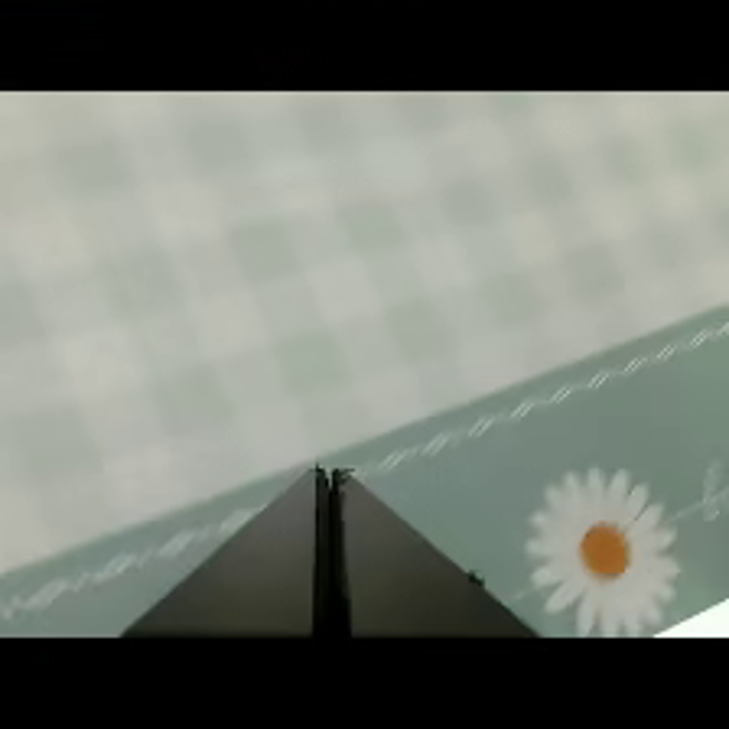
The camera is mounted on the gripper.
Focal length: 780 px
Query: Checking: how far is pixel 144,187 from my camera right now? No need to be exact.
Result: Around 36 centimetres
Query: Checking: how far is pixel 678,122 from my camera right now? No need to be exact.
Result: Around 47 centimetres
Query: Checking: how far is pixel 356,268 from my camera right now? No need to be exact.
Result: Around 39 centimetres
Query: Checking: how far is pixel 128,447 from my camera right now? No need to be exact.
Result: Around 34 centimetres
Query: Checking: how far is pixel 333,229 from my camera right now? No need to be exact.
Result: Around 39 centimetres
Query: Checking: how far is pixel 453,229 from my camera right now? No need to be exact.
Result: Around 41 centimetres
